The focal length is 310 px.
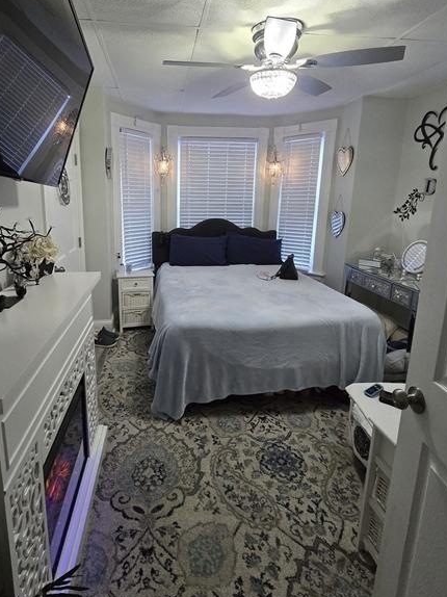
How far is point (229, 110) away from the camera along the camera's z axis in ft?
12.1

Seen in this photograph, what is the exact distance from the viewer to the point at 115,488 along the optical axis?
1773 mm

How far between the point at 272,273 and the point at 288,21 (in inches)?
96.2

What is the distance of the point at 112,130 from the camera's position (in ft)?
10.2

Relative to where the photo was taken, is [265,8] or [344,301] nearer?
[265,8]

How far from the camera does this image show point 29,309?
1241 mm

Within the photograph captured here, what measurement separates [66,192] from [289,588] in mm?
2827

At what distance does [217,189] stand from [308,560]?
3788 millimetres

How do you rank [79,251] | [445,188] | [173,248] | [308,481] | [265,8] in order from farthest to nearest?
[173,248], [79,251], [308,481], [265,8], [445,188]

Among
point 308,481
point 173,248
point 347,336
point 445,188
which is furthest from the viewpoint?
point 173,248

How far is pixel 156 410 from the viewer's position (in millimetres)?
2270

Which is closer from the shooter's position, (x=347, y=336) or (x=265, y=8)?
(x=265, y=8)

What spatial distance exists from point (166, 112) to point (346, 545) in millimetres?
4312

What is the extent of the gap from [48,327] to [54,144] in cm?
92

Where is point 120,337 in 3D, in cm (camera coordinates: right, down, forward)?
(-116, 40, 342)

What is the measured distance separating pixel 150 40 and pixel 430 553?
2759 millimetres

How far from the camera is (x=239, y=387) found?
2410 mm

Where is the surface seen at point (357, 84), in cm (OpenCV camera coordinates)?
(124, -203, 283)

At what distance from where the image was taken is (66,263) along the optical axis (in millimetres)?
2609

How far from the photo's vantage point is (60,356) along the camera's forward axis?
1.21 metres

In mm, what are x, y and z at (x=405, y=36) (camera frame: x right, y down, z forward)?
(1171, -1700, 1936)

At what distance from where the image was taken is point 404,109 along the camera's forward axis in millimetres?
3320

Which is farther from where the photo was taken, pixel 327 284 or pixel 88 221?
pixel 327 284
